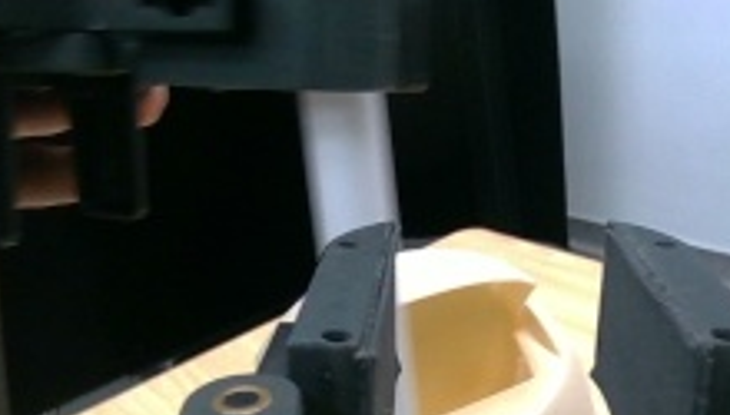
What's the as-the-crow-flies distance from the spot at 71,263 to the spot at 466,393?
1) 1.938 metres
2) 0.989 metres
2) 0.989 metres
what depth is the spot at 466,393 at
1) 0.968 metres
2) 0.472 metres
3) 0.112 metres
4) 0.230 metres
4) 0.230 metres
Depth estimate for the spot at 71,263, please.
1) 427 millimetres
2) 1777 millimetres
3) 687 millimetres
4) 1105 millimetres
4) 1105 millimetres
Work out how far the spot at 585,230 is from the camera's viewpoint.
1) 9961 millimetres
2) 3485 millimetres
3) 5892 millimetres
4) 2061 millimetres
4) 2061 millimetres
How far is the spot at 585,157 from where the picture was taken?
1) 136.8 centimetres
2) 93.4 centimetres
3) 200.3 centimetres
3) 200.3 centimetres
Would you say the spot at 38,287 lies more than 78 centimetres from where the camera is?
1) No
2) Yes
2) Yes
